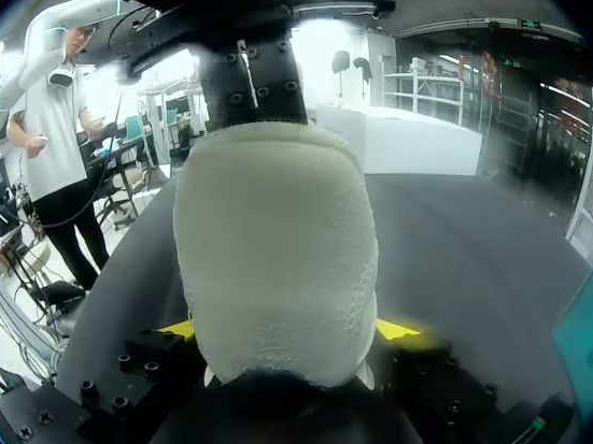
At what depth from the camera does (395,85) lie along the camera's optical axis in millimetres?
3985

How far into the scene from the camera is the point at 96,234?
0.933 meters

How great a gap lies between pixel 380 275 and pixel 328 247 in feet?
0.424

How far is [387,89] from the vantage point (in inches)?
158.82

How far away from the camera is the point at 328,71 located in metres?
3.781

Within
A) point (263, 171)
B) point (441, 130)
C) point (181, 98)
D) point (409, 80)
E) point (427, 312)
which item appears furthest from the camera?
point (409, 80)

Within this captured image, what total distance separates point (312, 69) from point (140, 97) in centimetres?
344.2

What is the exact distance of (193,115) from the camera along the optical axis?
10.842 ft

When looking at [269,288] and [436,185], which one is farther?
[436,185]

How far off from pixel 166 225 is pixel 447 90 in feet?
14.332

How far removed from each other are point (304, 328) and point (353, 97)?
4.965 m

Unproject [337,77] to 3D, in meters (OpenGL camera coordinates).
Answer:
(0.828, 2.914, -3.864)

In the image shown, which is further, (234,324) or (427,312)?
(427,312)

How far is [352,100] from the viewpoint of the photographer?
163.28 inches

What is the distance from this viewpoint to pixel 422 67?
9.125ft

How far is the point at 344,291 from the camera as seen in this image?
0.063 meters

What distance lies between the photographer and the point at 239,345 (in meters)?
0.062

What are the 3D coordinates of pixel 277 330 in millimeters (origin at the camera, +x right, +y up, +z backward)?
(-6, -32, -61)

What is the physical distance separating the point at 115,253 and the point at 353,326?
279 millimetres

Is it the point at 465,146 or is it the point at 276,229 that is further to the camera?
the point at 465,146

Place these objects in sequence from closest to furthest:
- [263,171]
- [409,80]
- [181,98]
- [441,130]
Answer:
[263,171] < [441,130] < [181,98] < [409,80]

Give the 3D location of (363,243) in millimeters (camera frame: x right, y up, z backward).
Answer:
(19, -6, -64)

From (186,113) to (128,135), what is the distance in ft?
7.193
